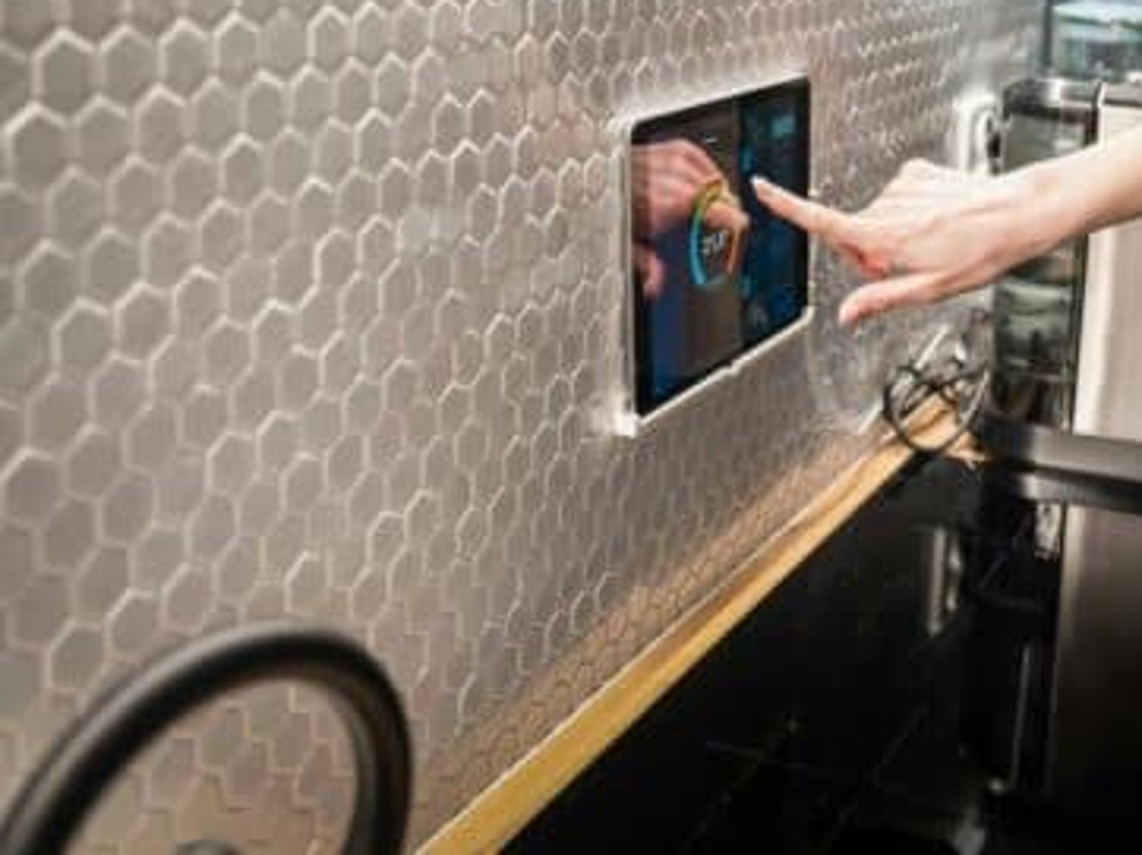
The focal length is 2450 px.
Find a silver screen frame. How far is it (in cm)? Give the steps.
Pixel: (629, 272)
Edges: (657, 424), (730, 83)
Span in the image = sqrt((730 - 657)^2 + (424 - 83)^2) = 349 px
Physical span: about 18.8 cm
Distance from the camera = focal length * physical span / span in the image = 2450 * 18.8 / 349 = 132.0 cm
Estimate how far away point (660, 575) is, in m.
1.404
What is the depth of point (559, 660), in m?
1.309
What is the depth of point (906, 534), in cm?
160.0
